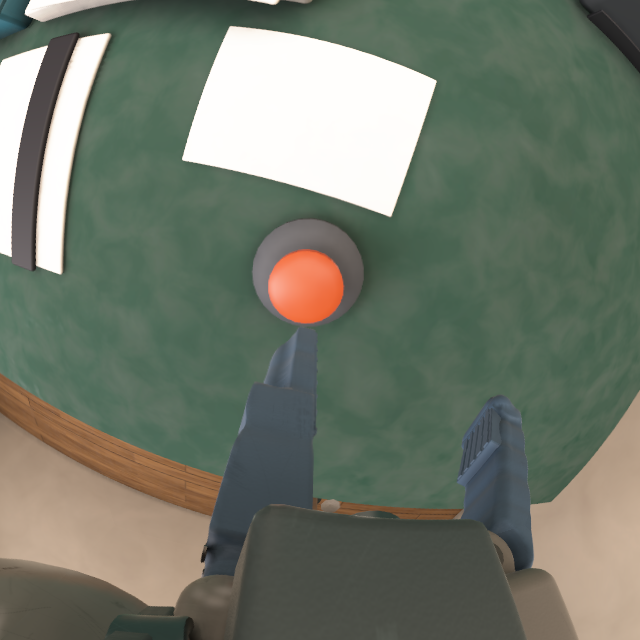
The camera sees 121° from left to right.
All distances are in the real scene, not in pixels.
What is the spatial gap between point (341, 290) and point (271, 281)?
0.158 ft

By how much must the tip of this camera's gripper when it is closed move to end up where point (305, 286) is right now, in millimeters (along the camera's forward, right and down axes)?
(53, -5, -42)

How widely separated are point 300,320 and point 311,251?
0.162 ft

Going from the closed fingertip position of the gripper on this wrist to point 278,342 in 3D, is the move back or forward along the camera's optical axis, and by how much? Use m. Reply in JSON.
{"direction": "forward", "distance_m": 0.128}

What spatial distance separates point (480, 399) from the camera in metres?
0.31

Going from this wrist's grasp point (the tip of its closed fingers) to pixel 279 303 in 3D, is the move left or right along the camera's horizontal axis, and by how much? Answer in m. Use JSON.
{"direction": "left", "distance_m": 0.023}

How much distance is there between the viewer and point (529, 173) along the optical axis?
0.21m

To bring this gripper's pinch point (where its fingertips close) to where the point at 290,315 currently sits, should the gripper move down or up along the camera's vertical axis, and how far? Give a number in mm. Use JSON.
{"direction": "up", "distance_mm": 23}

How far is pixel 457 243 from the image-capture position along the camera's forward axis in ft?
0.79

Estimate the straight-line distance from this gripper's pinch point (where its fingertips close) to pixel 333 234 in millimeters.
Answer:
112

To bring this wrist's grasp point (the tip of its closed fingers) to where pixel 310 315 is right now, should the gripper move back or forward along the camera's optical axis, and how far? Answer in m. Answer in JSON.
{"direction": "forward", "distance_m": 0.061}

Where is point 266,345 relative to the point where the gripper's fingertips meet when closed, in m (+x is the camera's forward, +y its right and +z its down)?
(0.129, -0.045, 0.004)

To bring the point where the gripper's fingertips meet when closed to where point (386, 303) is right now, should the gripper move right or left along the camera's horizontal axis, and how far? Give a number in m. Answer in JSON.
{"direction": "right", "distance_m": 0.064}

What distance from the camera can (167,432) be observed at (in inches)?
12.93

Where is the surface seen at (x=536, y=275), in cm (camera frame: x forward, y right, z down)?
(25.0, 21.8, -4.5)

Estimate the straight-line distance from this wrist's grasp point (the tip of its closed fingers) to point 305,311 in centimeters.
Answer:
6.5

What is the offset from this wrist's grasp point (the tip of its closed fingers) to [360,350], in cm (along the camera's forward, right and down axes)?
(13.1, 4.3, 0.9)

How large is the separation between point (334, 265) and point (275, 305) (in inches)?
1.96

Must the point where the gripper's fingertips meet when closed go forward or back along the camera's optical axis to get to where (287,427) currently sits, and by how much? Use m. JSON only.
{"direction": "back", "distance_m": 0.072}

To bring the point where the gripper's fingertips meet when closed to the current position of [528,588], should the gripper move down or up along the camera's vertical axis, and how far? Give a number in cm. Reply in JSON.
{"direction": "down", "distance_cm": 3.7}
